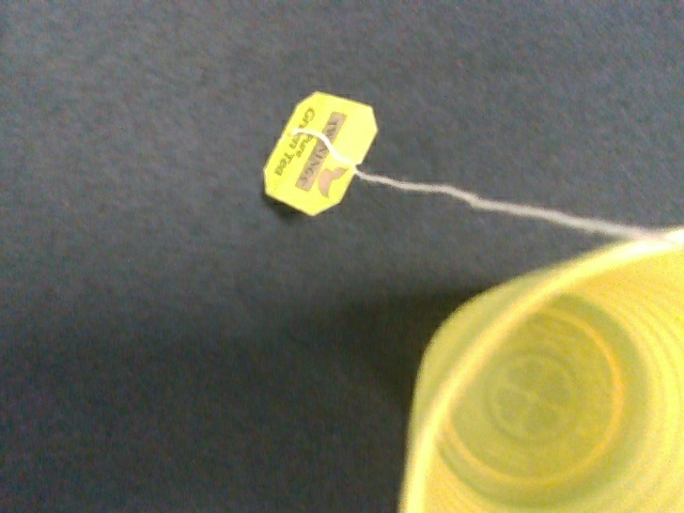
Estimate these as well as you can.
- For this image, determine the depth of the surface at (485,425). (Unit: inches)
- 6.5 in
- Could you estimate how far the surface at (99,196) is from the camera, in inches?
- 6.5 in
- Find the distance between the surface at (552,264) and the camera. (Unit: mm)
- 164 mm
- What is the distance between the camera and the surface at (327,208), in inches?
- 6.5 in
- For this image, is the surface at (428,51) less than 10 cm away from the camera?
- nope
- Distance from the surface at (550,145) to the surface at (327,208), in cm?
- 5.8 cm
